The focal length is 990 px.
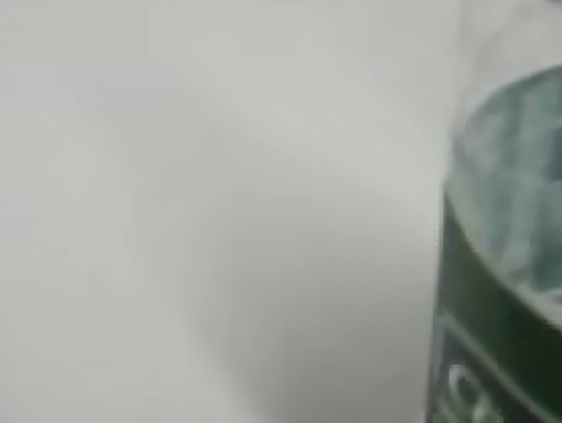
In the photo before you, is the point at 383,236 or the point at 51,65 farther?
the point at 51,65

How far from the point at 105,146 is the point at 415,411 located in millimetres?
114

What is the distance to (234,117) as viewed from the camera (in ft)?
0.884

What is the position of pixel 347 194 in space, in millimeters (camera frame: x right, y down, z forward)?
(16, -4, 244)

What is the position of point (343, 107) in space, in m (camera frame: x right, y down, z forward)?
(0.017, -0.029, 0.273)

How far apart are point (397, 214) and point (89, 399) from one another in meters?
0.085

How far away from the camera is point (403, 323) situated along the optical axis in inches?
8.25

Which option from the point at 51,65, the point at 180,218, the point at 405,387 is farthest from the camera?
the point at 51,65

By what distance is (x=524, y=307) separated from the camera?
9.8 centimetres

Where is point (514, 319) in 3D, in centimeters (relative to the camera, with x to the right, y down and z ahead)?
(2.4, 1.1, 10.0)

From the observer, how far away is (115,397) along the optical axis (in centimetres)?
19.7

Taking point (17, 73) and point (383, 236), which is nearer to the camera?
point (383, 236)

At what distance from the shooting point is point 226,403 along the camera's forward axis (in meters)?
0.194

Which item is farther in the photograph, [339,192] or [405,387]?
[339,192]

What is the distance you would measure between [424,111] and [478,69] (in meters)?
0.024

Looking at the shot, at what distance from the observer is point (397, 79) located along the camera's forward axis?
284mm

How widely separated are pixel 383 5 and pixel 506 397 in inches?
8.97

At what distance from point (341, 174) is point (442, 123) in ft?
0.119

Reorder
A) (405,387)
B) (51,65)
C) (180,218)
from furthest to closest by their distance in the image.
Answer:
(51,65) → (180,218) → (405,387)

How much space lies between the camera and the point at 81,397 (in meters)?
0.197

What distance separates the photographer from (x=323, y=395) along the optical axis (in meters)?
0.195

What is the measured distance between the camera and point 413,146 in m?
0.259

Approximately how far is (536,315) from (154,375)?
117 mm
